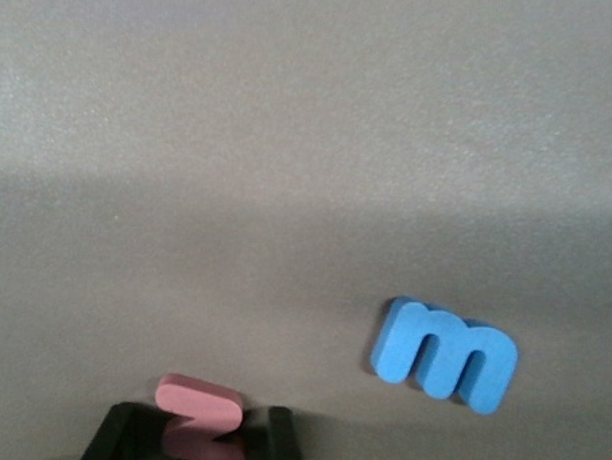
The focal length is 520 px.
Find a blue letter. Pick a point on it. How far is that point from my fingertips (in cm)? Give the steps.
Where the fingertips would meet: at (199, 451), depth ≈ 16.4 cm
Blue letter: at (468, 355), depth ≈ 14.2 cm
Ahead = object depth - fingertip depth = 14.2 - 16.4 = -2.2 cm
Right of the fingertips ≈ 7.5 cm
Down from the fingertips ≈ -3.4 cm
Total distance = √(ahead² + right² + down²) = √((-2.2)² + 7.5² + (-3.4)²) = 8.5 cm
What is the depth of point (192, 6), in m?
0.14
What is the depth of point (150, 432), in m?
0.16
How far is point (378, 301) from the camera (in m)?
0.15
